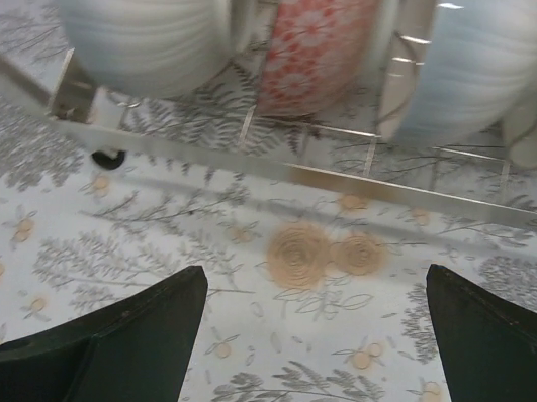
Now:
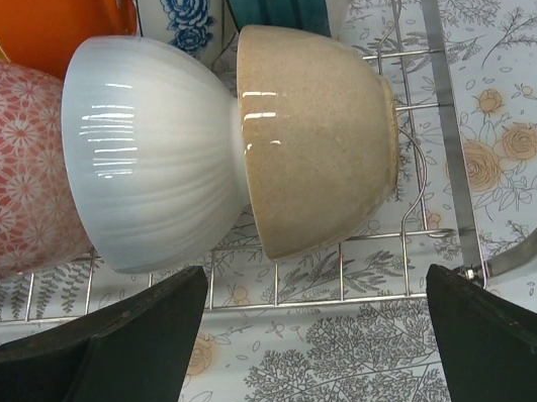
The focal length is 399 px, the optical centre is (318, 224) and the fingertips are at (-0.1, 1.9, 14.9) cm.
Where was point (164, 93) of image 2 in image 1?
out of view
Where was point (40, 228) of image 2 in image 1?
[333, 58]
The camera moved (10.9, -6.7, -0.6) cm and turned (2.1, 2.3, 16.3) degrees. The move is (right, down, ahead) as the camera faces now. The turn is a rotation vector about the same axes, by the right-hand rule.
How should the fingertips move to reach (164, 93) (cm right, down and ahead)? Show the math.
In image 1: out of view, so can't triangulate
Depth ≈ 16.1 cm
Right of the camera = (x - centre x) × depth / focal length = (164 - 318) × 16.1 / 399 = -6.2 cm
Down from the camera = (y - centre y) × depth / focal length = (93 - 224) × 16.1 / 399 = -5.3 cm
Offset = (right, down, depth) - fingertips = (-6.2, -5.3, 16.1) - (-0.1, 1.9, 14.9) = (-6.1, -7.2, 1.2) cm
Would the fingertips close on that exact spot? no
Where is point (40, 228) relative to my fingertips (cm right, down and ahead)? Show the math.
In image 1: (333, 58)
Lens distortion: small
Corrected for the turn = (333, 58) rotated by (-2.1, -2.3, -16.3) degrees = (273, 79)
Shift in x = 273 - 40 = 233 px
Pixels from centre = 273 - 318 = -45 px
Depth = (focal length × move right - pixels from centre × move ahead) / shift = (399 × 10.9 - (-45) × (-0.6)) / 233 = (4349.1 - 27) / 233 = 4322.1 / 233 = 18.5 cm
Right of the camera ≈ -13.1 cm
Down from the camera ≈ 0.2 cm
Offset = (right, down, depth) - fingertips = (-13.1, 0.2, 18.5) - (-0.1, 1.9, 14.9) = (-13.0, -1.7, 3.6) cm
Would the fingertips close on that exact spot? no
